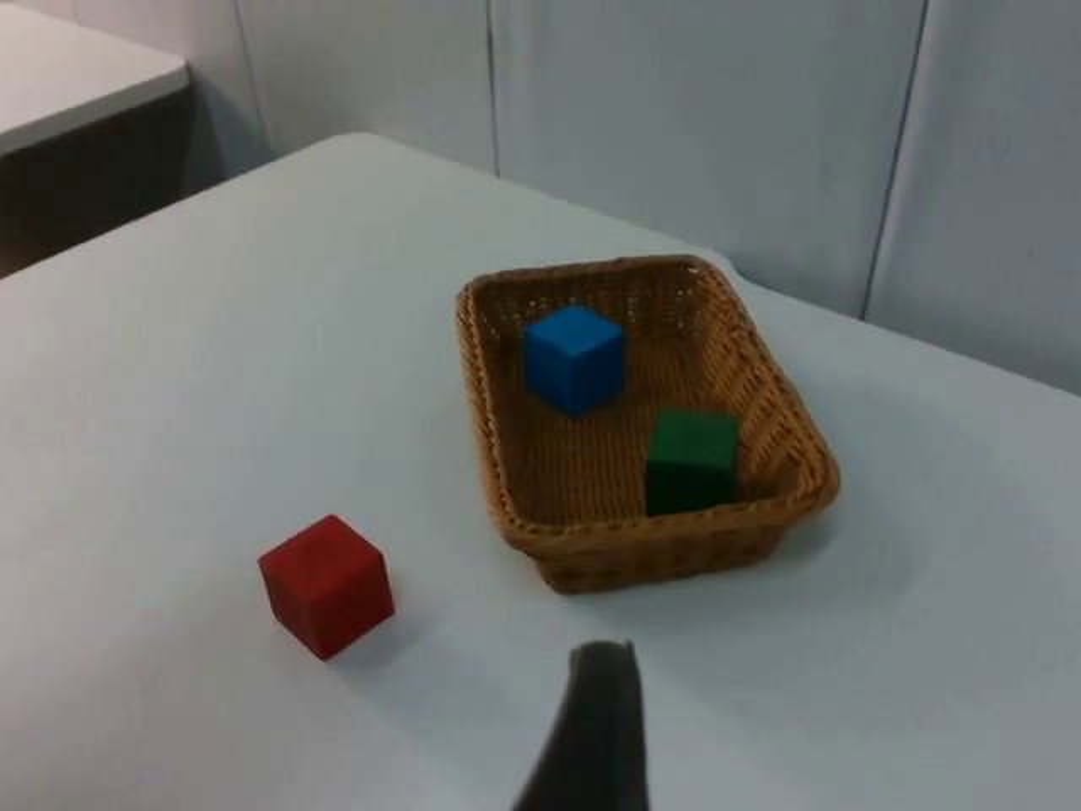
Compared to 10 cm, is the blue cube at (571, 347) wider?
no
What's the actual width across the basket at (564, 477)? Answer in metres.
0.196 m
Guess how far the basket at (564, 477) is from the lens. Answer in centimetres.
65.8 cm
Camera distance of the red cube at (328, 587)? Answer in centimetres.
54.1 cm
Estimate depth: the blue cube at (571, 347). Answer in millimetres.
682 mm
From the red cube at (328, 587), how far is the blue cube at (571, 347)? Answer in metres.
0.238 m
